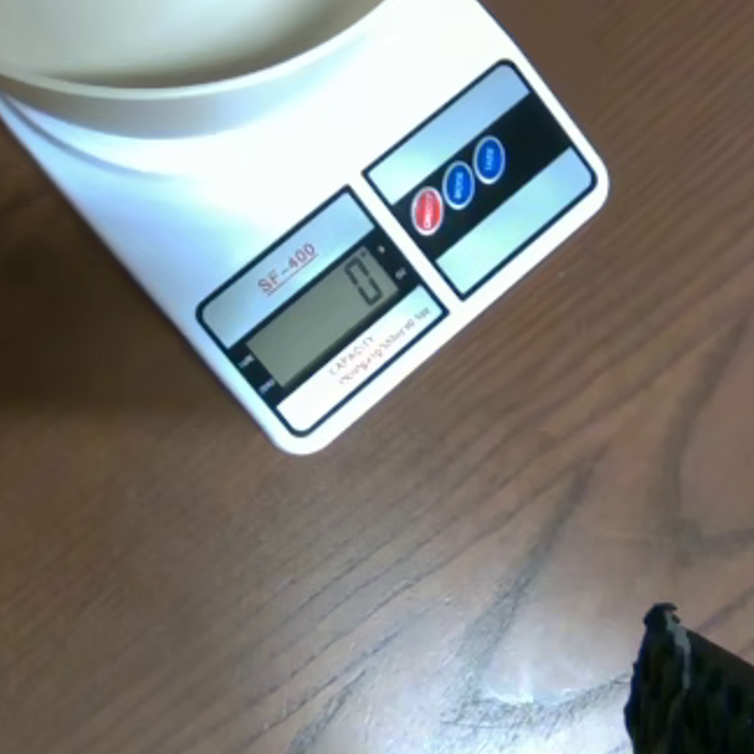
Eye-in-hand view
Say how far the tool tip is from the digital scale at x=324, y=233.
approx. 18.0 centimetres

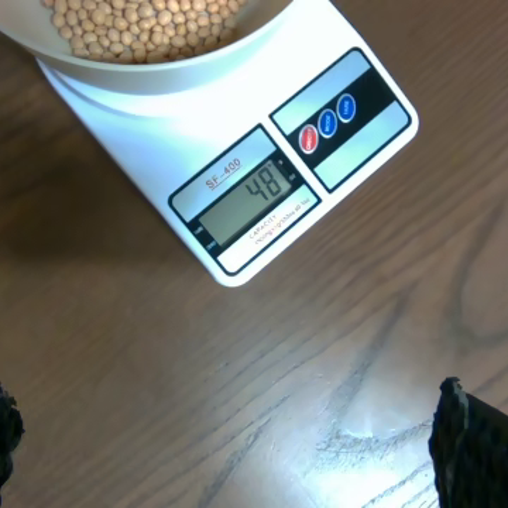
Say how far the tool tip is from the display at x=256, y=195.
approx. 17.1 centimetres

